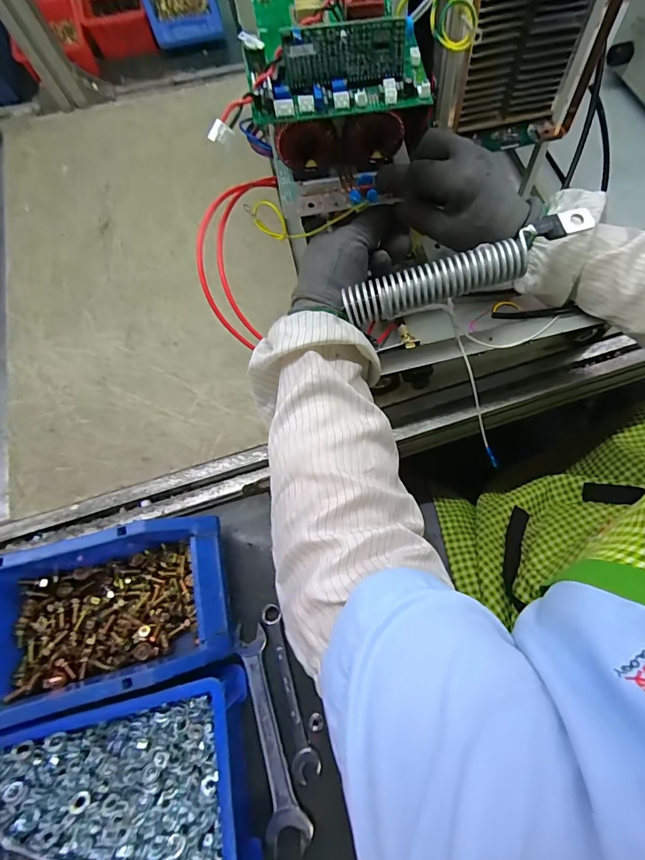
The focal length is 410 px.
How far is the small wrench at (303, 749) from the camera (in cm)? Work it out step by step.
Edge pixels: (273, 604), (309, 781)
Actual span across the view ~ 15.0 cm
Apparent span = sqrt((309 - 273)**2 + (781 - 604)**2) = 181 px
Depth = focal length * actual span / apparent span = 410 * 15.0 / 181 = 34.0 cm
